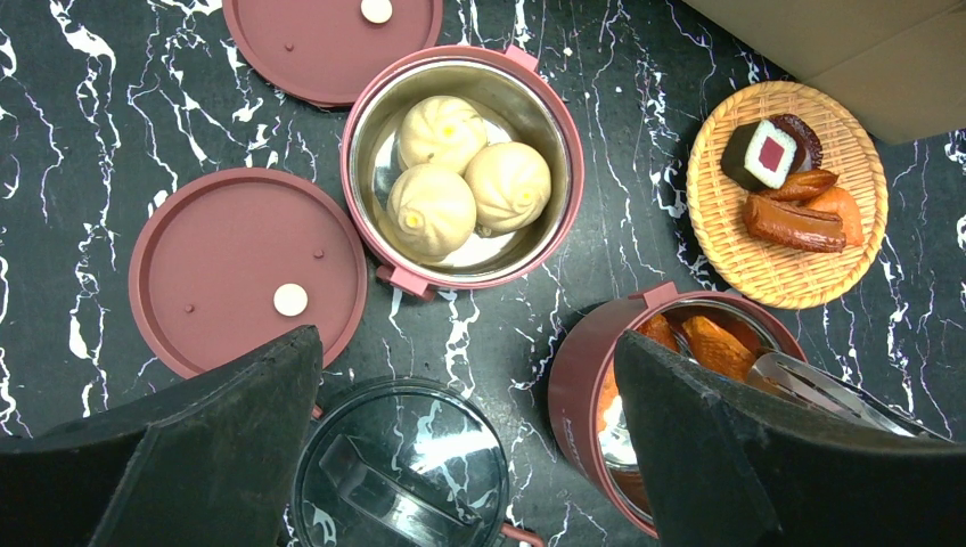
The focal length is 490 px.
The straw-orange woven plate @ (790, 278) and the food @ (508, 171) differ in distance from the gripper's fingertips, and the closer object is the food.
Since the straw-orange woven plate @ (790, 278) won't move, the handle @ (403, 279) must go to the right in the image to meet it.
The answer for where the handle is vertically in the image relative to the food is down.
